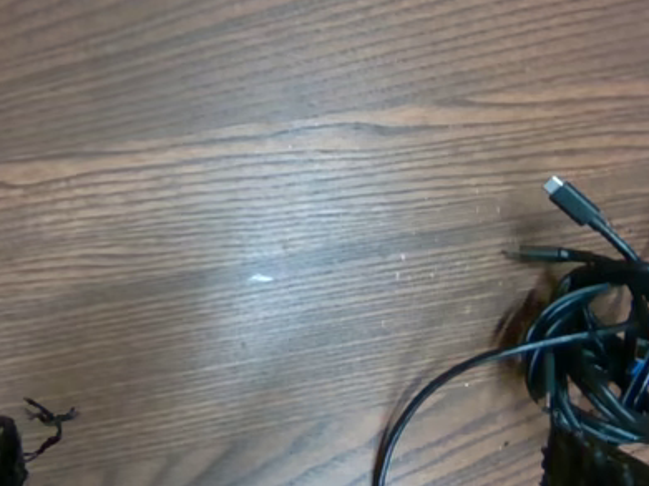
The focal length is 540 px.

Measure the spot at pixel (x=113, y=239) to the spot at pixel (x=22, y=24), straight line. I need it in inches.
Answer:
4.8 inches.
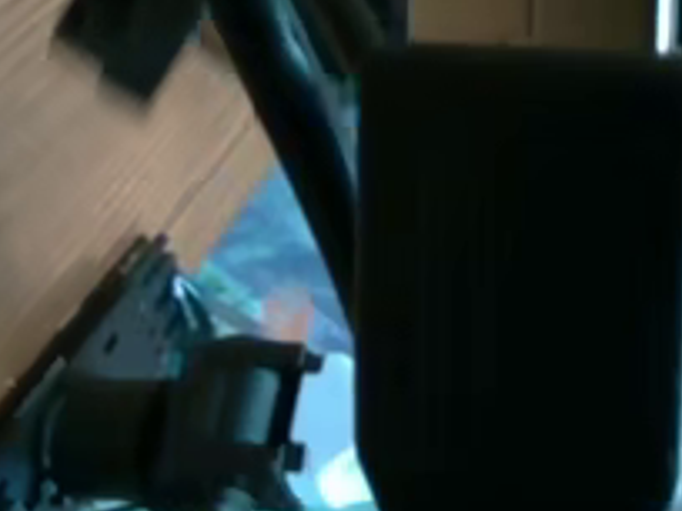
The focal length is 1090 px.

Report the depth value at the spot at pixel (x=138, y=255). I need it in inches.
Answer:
27.7 inches.
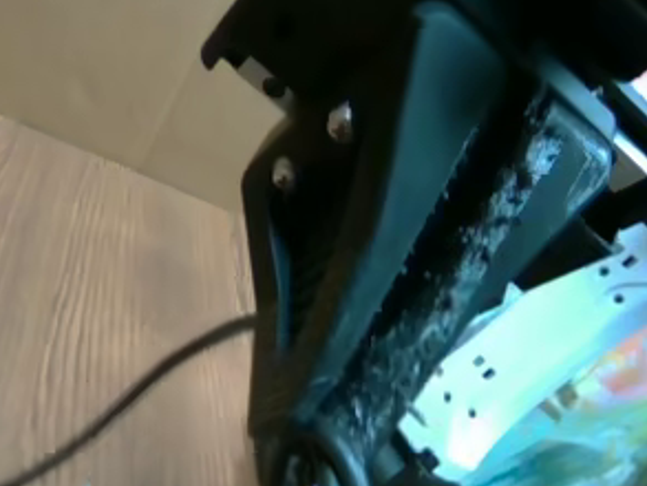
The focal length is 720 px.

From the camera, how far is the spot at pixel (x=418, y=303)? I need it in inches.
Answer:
4.9 inches.
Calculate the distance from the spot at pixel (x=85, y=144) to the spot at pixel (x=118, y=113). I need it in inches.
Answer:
2.4 inches.
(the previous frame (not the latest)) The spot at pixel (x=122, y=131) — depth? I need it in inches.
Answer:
27.7 inches.
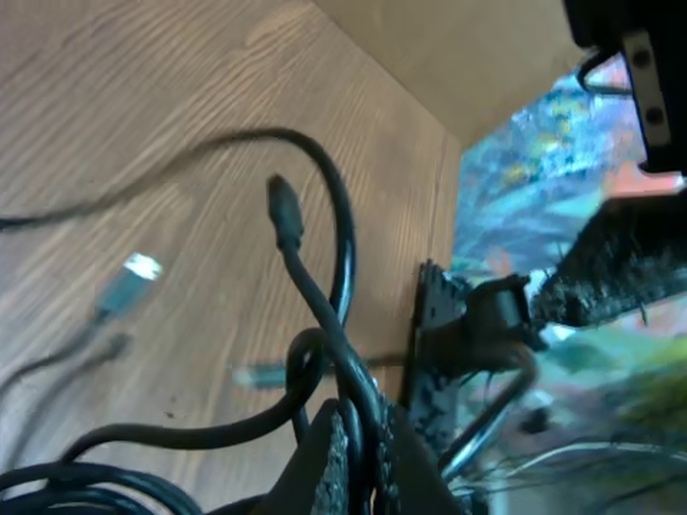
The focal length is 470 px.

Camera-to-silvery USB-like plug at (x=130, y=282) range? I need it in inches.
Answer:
15.8 inches.
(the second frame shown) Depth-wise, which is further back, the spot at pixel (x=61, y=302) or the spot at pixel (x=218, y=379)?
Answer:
The spot at pixel (x=61, y=302).
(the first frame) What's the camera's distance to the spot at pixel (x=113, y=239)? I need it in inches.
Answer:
10.7 inches.
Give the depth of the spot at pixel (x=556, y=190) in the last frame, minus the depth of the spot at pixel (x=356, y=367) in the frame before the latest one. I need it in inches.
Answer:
34.5 inches.
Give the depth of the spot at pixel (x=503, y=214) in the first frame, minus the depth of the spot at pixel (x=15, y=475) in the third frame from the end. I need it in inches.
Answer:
-10.2 inches.
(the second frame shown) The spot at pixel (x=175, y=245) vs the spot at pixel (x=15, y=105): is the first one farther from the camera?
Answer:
Yes.
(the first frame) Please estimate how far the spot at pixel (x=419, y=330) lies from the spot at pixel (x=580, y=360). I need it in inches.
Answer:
3.2 inches.
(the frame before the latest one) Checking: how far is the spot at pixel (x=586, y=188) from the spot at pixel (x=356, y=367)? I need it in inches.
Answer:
2.2 inches.
